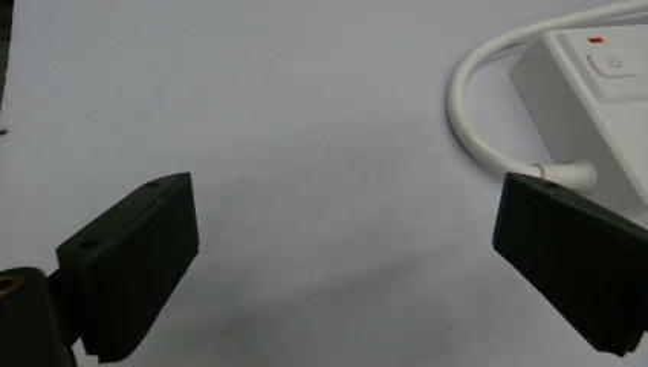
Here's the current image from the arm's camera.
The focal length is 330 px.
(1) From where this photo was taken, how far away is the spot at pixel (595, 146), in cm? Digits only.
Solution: 12.7
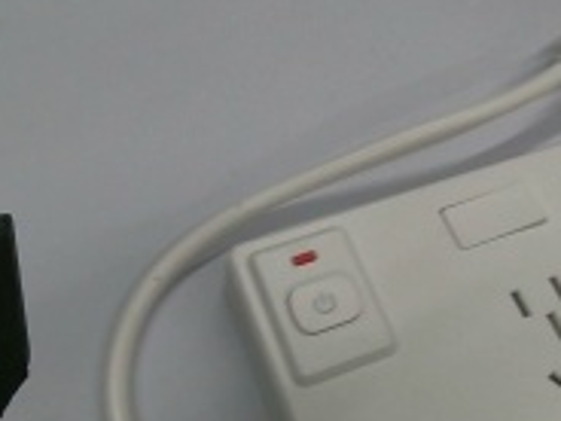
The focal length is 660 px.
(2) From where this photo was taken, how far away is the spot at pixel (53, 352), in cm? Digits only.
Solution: 19.0
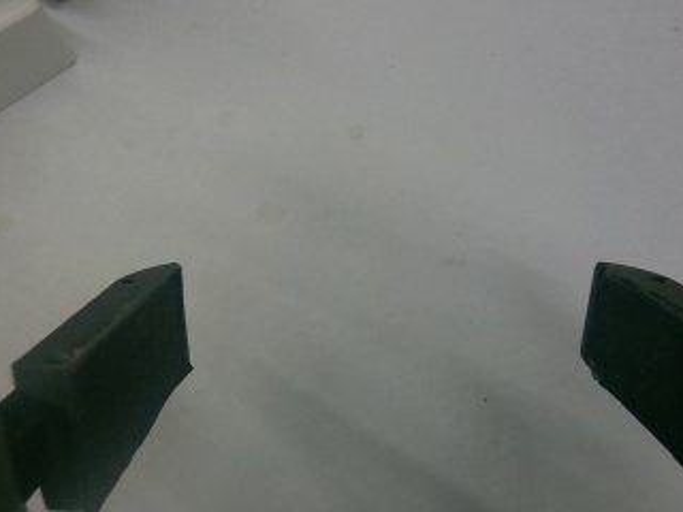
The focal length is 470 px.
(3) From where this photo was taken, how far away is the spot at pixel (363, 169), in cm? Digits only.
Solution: 15.2
